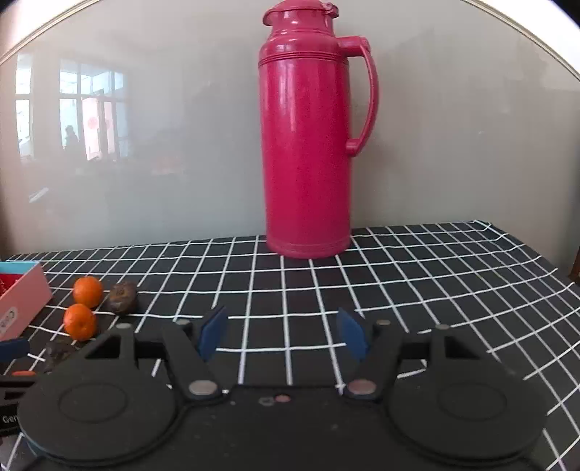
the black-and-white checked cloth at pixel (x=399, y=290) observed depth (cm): 30
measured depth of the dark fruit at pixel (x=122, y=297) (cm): 26
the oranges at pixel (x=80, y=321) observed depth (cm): 21
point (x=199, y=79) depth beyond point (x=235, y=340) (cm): 14
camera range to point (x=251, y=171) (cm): 45
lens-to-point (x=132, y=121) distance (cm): 39
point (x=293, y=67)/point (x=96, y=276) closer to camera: point (x=293, y=67)
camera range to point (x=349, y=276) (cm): 34
